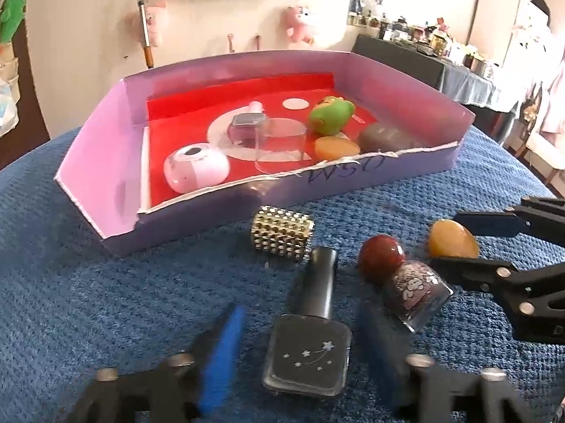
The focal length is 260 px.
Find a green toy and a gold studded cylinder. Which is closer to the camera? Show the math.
Green toy: at (330, 116), depth ≈ 22.3 cm
Gold studded cylinder: at (283, 233), depth ≈ 13.4 cm
Compare the depths: 13.4 < 22.3
Closer: gold studded cylinder
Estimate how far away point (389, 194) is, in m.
0.190
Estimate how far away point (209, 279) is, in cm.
13.3
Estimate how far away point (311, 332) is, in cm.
10.1
